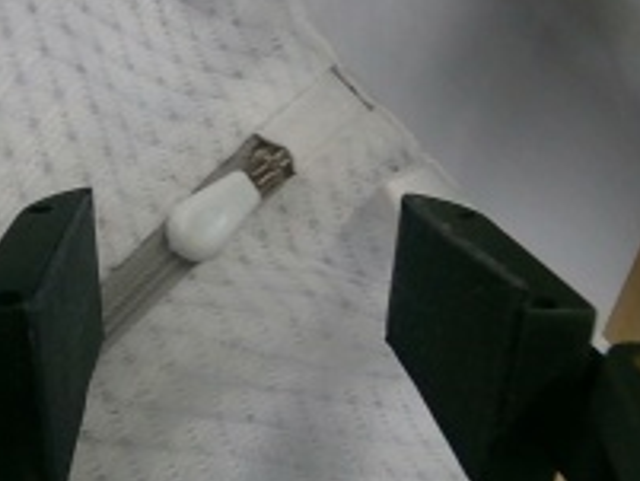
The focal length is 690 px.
Depth difference? pixel (450, 412) vs. pixel (638, 434). Report lengths in inches. Number only.
Answer:
1.0
I'd like the distance from the camera to pixel (256, 383). Report lengths in inches. Number only.
Answer:
5.1
Can you tell how far pixel (294, 406) is from the camera (inches)? Number only.
Answer:
5.2
Let me know the depth of pixel (189, 278). Report lengths in inches. Number only.
Answer:
5.0
How far is pixel (17, 374) from me, looking through this camera (inches)? Number only.
Answer:
2.7
distance camera pixel (68, 367)
Report lengths in inches. Number only.
Answer:
3.1
